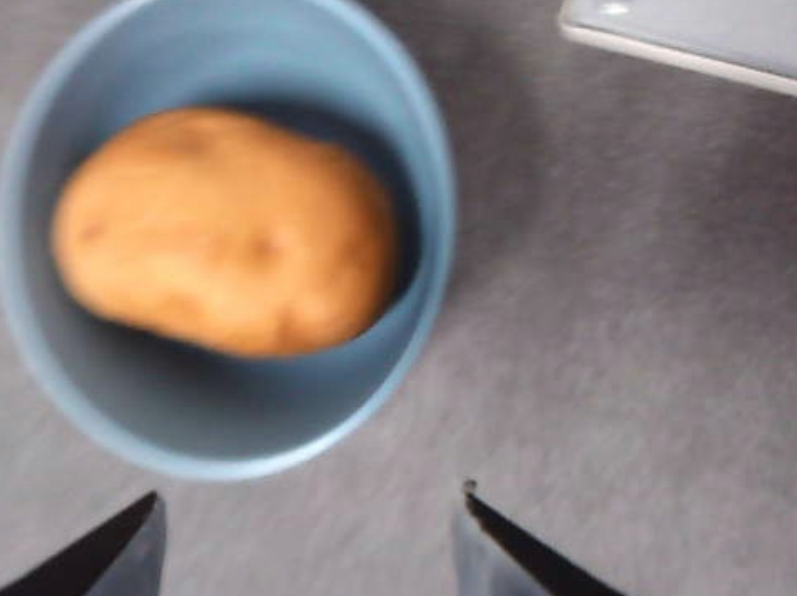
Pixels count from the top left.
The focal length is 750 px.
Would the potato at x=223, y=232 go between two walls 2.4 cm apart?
No
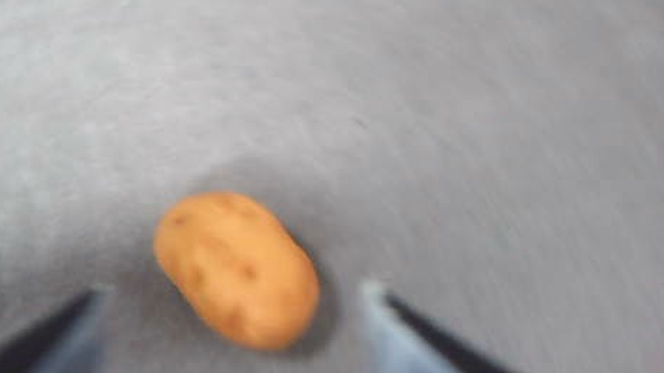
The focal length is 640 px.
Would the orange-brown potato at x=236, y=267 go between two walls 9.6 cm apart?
Yes
